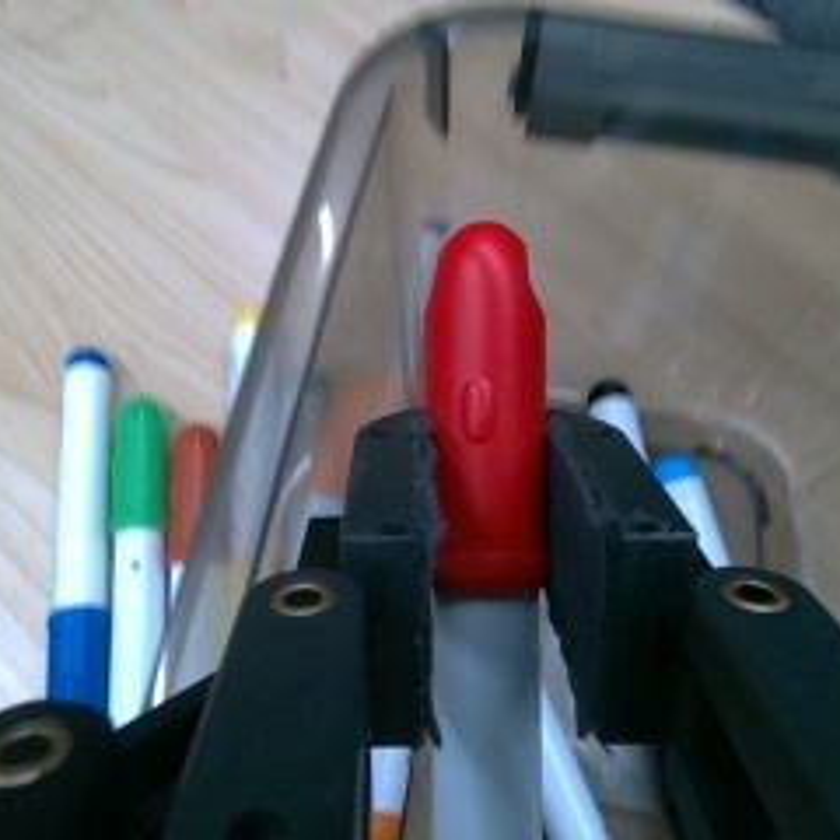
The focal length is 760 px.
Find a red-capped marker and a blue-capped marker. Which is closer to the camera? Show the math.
Red-capped marker: pixel (481, 316), depth ≈ 10.7 cm
Blue-capped marker: pixel (82, 568), depth ≈ 22.0 cm
Depths: 10.7 < 22.0
Closer to the camera: red-capped marker
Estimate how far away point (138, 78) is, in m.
0.328
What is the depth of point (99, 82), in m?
0.327
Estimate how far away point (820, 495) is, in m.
0.248
